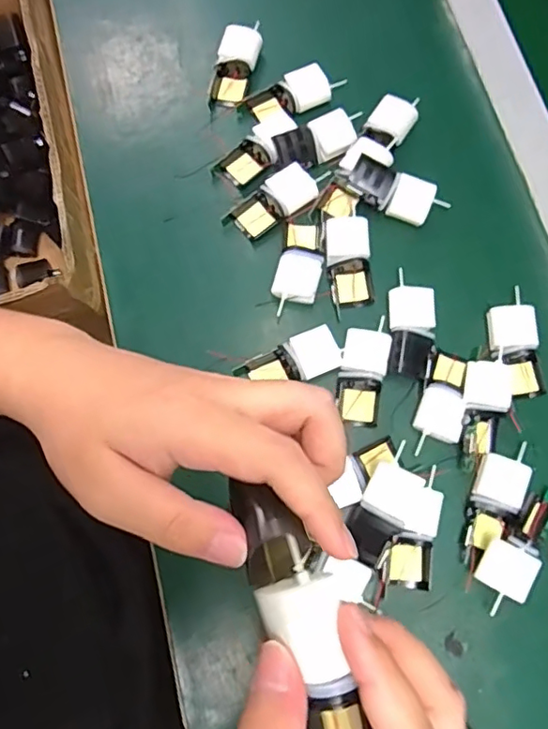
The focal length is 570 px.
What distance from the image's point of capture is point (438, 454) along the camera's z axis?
454 mm

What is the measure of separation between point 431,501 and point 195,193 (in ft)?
1.080

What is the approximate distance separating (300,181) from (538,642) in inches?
16.62

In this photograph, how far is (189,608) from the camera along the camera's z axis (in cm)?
43.6

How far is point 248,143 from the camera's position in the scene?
529mm

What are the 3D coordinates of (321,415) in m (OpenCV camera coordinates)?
(0.020, 0.021, 0.236)

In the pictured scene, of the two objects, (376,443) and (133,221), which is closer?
(376,443)

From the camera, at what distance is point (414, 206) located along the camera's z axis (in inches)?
19.67

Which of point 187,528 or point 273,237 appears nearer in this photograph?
point 187,528

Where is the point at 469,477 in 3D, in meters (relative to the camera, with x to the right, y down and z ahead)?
(0.152, 0.088, 0.441)

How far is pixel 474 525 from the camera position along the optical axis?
0.430 meters

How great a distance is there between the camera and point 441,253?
1.636 feet

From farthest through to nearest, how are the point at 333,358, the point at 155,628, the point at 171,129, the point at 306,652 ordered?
the point at 171,129
the point at 333,358
the point at 155,628
the point at 306,652

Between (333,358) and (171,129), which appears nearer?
(333,358)

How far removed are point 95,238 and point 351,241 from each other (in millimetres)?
231

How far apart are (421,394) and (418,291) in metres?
0.086

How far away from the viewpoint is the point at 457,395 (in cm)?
45.3

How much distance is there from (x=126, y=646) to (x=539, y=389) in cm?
37.4

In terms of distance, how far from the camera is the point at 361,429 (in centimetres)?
46.4

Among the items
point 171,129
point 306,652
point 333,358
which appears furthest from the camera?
point 171,129

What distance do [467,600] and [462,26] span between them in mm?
546

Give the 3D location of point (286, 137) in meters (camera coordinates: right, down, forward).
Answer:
(0.012, -0.207, 0.514)

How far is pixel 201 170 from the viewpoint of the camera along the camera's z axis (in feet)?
1.689
